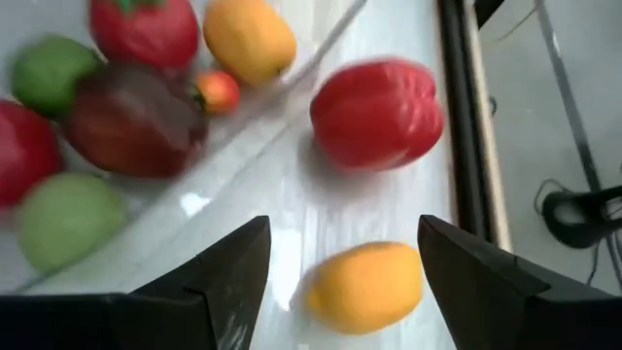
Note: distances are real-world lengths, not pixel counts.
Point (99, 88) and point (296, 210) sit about 0.136 metres from each other.
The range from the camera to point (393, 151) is 0.188 metres.
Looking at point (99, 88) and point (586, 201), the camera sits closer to point (99, 88).
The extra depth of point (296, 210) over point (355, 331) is 0.052 metres.
